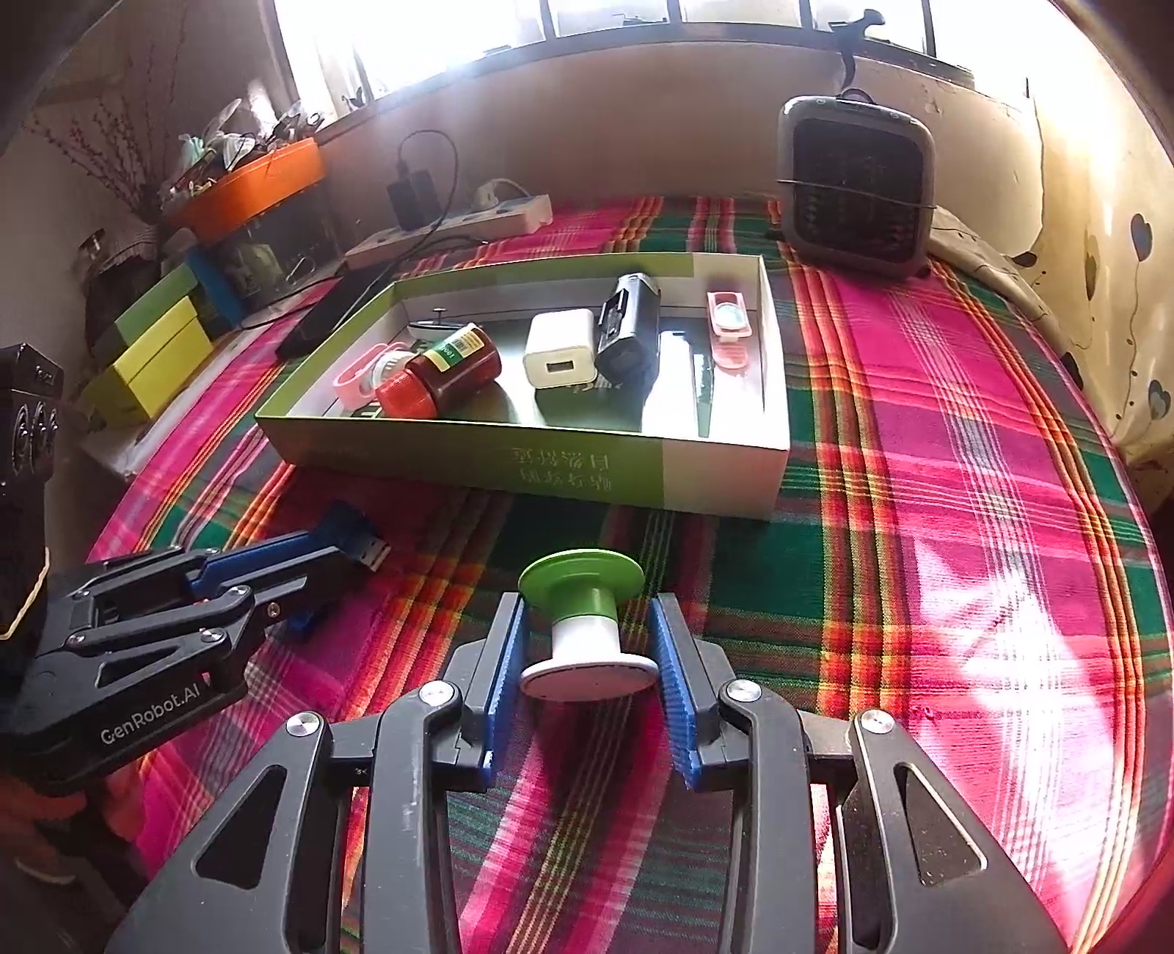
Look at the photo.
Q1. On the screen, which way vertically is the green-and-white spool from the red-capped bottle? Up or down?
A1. Down.

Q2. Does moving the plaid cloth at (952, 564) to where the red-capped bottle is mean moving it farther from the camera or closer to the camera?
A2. Farther.

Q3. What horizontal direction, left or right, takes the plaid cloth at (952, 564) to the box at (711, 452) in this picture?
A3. Left.

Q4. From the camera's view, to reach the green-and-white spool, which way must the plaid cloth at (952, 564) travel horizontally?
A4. Left.

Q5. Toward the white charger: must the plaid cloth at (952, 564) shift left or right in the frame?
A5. Left.

